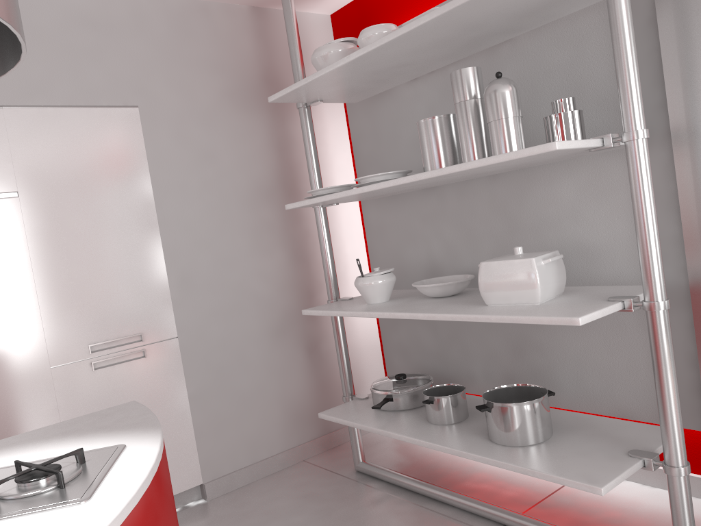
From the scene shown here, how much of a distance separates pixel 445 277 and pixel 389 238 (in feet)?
1.79

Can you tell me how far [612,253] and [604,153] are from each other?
1.20 ft

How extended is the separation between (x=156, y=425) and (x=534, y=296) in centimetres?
128

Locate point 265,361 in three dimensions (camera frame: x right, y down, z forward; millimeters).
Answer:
(-475, 548, 3384)

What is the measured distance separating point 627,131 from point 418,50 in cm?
90

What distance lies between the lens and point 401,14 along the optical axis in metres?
3.30

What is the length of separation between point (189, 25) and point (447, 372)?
225 cm

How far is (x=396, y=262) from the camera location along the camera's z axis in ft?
10.5

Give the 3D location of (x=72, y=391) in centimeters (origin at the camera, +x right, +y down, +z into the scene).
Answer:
(-127, 59, 277)

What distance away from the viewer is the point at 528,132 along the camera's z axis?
245 cm

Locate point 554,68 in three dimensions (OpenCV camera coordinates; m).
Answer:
(0.78, -0.74, 2.32)

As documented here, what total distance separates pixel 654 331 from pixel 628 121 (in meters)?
0.63

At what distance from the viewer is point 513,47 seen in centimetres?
244

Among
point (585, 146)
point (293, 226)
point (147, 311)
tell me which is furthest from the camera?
point (293, 226)

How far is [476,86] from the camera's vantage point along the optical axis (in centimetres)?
209

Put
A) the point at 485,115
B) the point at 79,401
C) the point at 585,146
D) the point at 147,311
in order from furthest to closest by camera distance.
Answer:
1. the point at 147,311
2. the point at 79,401
3. the point at 485,115
4. the point at 585,146

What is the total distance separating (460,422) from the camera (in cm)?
251

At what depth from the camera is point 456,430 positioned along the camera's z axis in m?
2.43

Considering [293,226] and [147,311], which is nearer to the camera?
[147,311]

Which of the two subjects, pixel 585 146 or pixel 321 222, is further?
pixel 321 222

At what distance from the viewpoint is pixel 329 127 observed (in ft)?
12.2

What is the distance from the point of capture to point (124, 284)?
2936 mm

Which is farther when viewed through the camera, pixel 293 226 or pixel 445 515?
pixel 293 226
